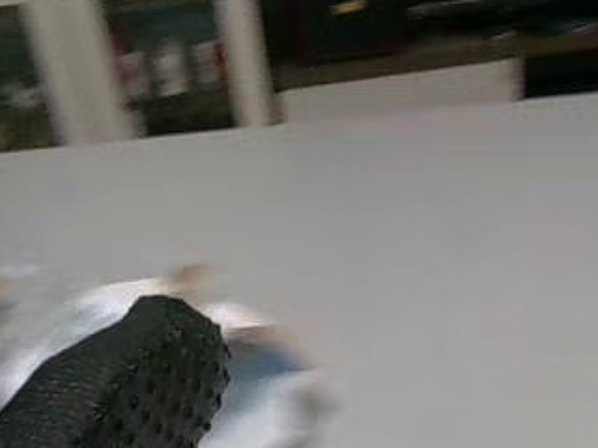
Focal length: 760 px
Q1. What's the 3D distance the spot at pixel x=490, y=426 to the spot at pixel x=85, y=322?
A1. 143 millimetres

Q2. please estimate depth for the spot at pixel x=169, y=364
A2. 87 millimetres

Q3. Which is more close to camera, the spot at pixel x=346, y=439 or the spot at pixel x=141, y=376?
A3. The spot at pixel x=141, y=376

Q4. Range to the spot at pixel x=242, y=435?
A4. 261 millimetres

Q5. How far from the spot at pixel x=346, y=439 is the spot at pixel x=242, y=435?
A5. 36 millimetres

